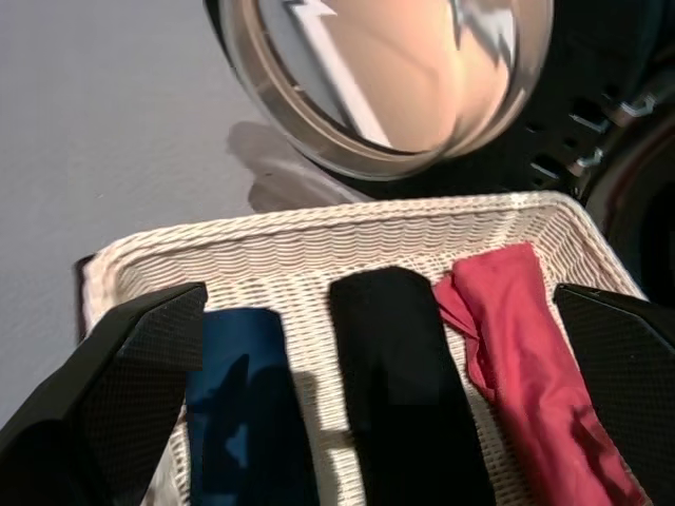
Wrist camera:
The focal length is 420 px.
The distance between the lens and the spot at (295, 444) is 11 inches.
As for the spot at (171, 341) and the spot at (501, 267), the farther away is the spot at (501, 267).
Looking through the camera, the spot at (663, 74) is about 12 inches away.
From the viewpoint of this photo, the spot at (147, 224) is 29 inches away.
